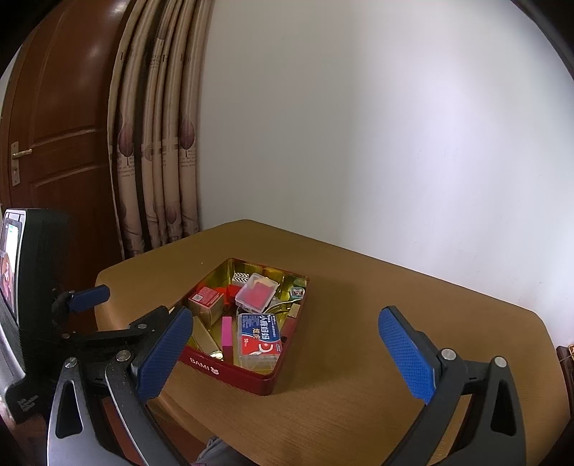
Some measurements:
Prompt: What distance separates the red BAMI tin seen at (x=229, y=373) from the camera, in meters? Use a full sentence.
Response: The camera is separated from the red BAMI tin seen at (x=229, y=373) by 0.24 meters.

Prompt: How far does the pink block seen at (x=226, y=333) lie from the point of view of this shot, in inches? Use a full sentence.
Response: The distance between the lens and the pink block seen at (x=226, y=333) is 12 inches.

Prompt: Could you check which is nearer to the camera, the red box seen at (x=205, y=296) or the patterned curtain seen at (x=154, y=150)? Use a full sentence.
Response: Between the red box seen at (x=205, y=296) and the patterned curtain seen at (x=154, y=150), the lens is nearest to the red box.

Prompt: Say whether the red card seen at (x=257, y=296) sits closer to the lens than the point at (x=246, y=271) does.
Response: yes

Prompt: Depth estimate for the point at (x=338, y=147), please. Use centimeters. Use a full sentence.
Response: The distance between the lens and the point at (x=338, y=147) is 60 centimeters.

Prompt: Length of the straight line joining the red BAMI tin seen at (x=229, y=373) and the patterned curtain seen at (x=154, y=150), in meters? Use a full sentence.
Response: From the red BAMI tin seen at (x=229, y=373) to the patterned curtain seen at (x=154, y=150) it is 0.93 meters.

